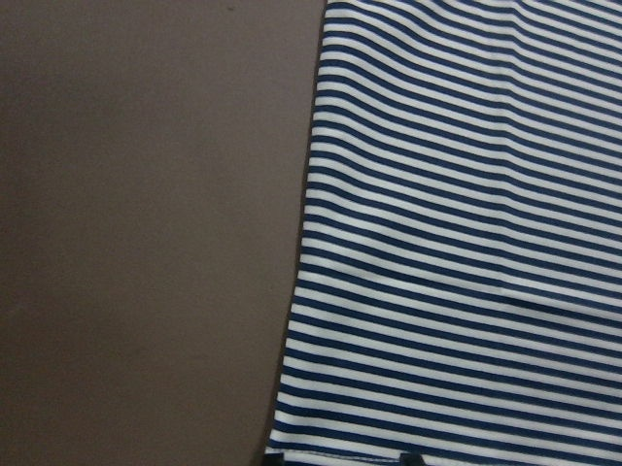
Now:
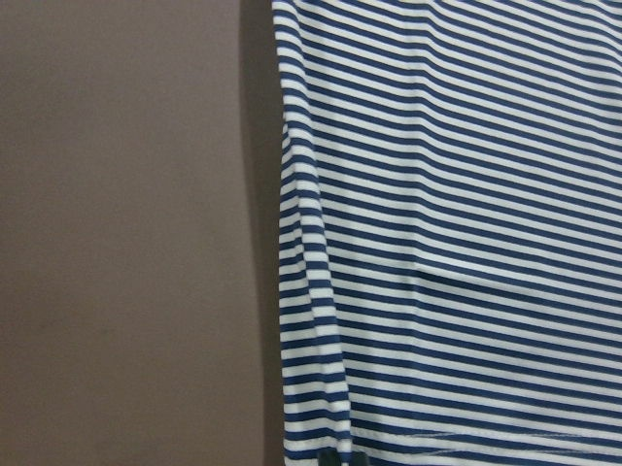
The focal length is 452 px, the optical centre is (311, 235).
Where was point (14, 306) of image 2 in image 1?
[106, 330]
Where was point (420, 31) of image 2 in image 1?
[501, 47]
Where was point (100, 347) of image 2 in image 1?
[191, 372]
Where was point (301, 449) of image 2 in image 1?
out of view
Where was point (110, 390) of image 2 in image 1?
[201, 418]
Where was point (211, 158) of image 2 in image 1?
[298, 180]
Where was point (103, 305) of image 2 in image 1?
[194, 330]
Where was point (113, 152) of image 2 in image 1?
[202, 174]
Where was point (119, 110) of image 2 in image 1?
[207, 131]
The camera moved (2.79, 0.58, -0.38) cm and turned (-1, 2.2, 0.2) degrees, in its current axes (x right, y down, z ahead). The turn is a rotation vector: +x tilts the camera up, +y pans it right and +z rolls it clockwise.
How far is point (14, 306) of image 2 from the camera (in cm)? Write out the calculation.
Match in image 1: (106, 330)
Lens distortion: small
Corrected for the turn = (106, 330) rotated by (1, -2.2, -0.2) degrees = (86, 324)
Parallax in x = 86 - 14 = 72 px
Pixels from centre = 86 - 311 = -225 px
Depth = (focal length * move right - pixels from centre * move ahead) / parallax = (452 * 2.79 - (-225) * (-0.38)) / 72 = (1261.08 - 85.5) / 72 = 1175.58 / 72 = 16.3 cm
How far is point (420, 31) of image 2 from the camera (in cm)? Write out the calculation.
Match in image 1: (501, 47)
Lens distortion: small
Corrected for the turn = (501, 47) rotated by (1, -2.2, -0.2) degrees = (482, 40)
Parallax in x = 482 - 420 = 62 px
Pixels from centre = 482 - 311 = 171 px
Depth = (focal length * move right - pixels from centre * move ahead) / parallax = (452 * 2.79 - 171 * (-0.38)) / 62 = (1261.08 - (-64.98)) / 62 = 1326.06 / 62 = 21.4 cm
